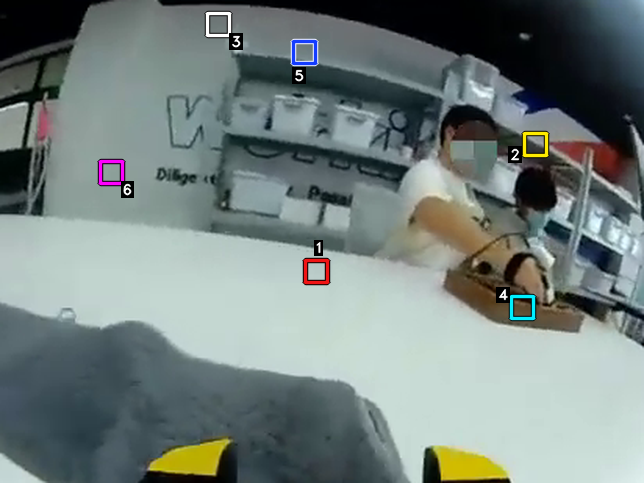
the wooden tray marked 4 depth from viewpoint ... 2 ft.
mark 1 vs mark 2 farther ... Mark 2.
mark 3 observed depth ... 8 ft.
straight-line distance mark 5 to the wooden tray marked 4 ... 9 ft.
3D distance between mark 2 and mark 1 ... 8 ft.
